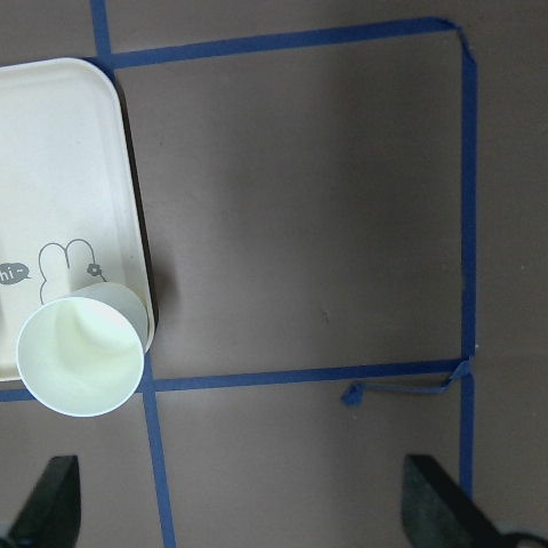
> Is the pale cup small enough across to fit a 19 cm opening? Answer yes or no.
yes
